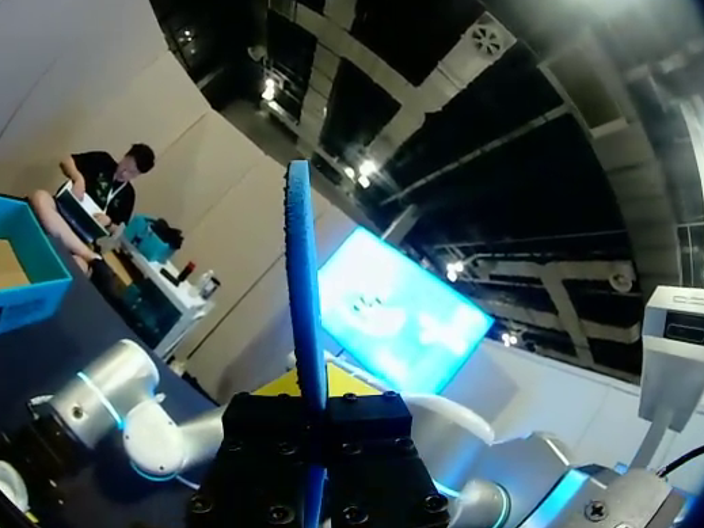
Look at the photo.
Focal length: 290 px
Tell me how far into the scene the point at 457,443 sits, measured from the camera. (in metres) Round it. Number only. 0.24
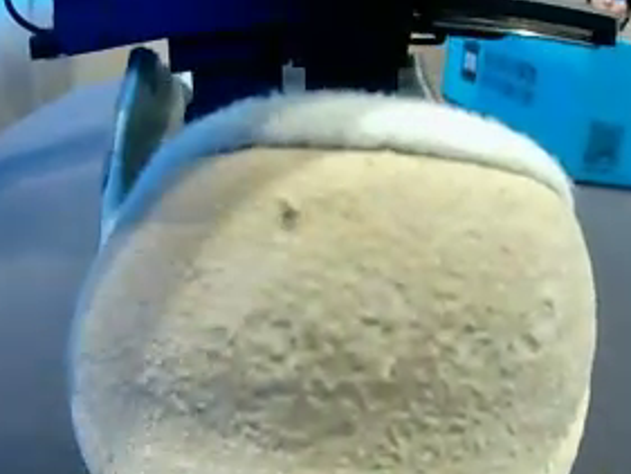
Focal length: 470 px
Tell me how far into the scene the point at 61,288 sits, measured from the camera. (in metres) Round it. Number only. 0.22
